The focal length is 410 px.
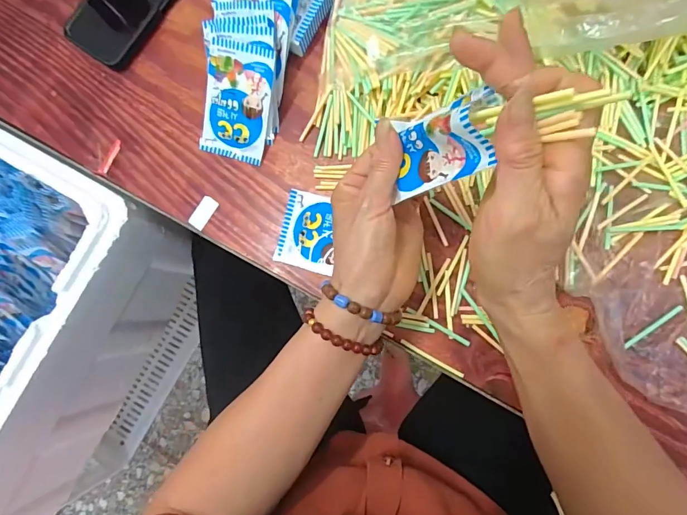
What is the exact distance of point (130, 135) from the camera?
0.427 meters

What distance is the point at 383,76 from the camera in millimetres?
379

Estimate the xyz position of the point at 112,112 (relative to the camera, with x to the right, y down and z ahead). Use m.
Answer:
(-0.243, -0.152, 0.432)

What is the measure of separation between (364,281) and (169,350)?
89.4 cm

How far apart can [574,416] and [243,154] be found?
34.6cm

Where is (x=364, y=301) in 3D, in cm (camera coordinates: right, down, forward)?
(1.4, 2.9, 27.4)

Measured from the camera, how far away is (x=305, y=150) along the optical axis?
15.89 inches

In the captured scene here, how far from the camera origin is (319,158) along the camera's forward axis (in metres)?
0.400

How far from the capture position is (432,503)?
348mm

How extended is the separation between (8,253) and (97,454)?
71.5 centimetres

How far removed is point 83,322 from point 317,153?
0.297 metres

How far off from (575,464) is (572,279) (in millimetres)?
159

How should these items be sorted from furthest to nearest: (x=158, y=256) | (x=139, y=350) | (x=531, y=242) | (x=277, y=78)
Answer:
1. (x=139, y=350)
2. (x=158, y=256)
3. (x=277, y=78)
4. (x=531, y=242)

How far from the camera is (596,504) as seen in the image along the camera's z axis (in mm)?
255

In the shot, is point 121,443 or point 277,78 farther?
point 121,443

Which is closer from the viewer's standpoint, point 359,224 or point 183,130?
point 359,224

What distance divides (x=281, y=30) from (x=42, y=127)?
0.905ft

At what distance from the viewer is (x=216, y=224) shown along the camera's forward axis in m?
0.405

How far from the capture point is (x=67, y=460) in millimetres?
523

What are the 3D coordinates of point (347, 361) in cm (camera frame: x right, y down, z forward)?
(0.3, 7.4, 29.3)

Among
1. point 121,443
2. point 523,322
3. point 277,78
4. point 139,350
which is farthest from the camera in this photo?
point 121,443

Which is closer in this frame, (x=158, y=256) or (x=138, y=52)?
(x=138, y=52)

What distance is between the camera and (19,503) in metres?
0.469
